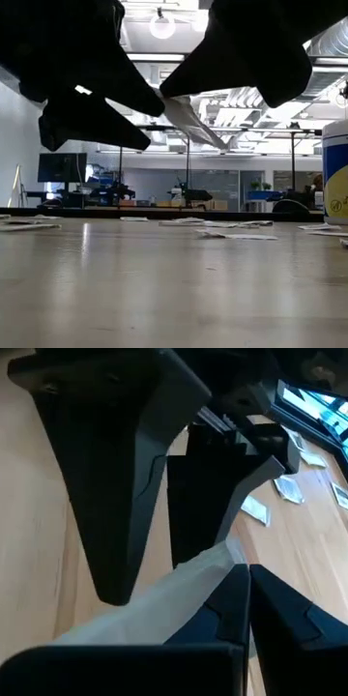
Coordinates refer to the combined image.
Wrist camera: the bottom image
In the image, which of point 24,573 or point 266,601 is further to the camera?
point 24,573

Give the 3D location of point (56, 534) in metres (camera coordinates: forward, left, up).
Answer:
(0.226, 0.078, -0.009)

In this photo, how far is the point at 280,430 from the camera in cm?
16.4

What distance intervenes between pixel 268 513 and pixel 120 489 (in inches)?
12.04

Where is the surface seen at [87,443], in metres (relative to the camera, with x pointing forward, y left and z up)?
(0.106, 0.027, 0.025)

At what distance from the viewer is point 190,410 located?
0.10 m

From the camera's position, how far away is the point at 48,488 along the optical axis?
24.4 centimetres

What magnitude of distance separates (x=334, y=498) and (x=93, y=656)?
553 mm

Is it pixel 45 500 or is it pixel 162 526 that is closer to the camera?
pixel 45 500

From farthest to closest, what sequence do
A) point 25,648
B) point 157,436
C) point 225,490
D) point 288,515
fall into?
point 288,515 → point 25,648 → point 225,490 → point 157,436

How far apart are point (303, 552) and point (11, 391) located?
1.110ft

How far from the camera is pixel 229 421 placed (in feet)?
0.49

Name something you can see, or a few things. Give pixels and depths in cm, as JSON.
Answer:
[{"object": "white packet", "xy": [161, 601], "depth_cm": 11.6}]

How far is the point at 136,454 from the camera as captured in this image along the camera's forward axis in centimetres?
9.4

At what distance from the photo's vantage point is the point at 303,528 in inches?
15.75

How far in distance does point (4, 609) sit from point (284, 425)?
1.746 feet

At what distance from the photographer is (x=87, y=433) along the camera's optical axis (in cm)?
10.6

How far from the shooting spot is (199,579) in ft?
0.39
